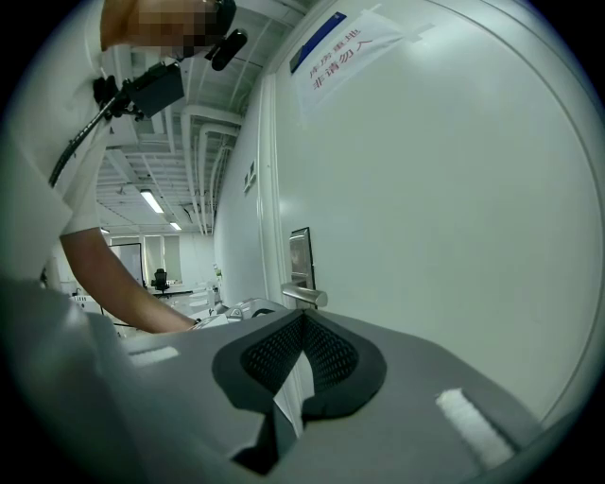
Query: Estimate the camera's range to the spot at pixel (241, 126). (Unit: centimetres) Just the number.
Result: 100.0
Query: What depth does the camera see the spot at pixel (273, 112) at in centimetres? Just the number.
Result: 44.7
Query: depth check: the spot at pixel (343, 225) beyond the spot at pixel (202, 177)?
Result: No.
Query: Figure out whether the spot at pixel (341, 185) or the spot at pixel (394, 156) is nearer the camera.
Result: spot at pixel (394, 156)
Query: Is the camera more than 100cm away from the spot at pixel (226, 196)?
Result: Yes.
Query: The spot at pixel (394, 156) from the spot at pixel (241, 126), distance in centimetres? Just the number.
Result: 139.7
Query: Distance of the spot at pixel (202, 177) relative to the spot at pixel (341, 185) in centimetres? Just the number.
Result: 213.9
